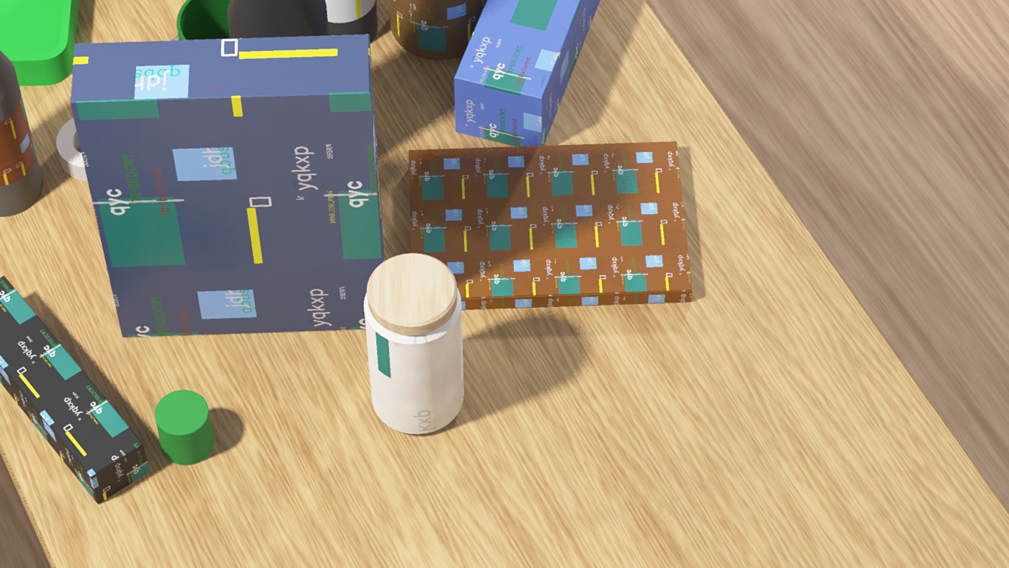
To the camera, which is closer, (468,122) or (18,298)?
(18,298)

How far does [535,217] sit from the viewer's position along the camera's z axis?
2000mm

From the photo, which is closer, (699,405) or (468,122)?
(699,405)

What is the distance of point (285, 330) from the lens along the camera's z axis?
1952 millimetres

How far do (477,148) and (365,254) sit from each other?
0.206 m

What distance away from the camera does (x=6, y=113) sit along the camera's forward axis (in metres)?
1.929

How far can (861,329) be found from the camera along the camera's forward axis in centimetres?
195.6

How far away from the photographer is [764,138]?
2.888 meters

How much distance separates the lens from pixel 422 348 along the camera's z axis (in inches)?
70.85

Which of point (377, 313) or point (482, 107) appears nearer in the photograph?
point (377, 313)

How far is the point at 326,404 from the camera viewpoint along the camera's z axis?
6.284 feet

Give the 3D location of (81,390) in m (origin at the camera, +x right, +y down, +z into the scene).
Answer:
(-0.319, 0.080, 1.874)

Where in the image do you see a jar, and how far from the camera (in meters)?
(414, 343), 1.794 meters

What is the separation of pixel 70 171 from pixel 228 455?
1.005ft

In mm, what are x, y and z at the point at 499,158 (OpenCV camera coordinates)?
(-4, -102, 2035)

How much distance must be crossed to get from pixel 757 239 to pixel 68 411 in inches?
22.22

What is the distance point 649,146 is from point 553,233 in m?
0.120

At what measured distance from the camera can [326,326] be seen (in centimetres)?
195.0
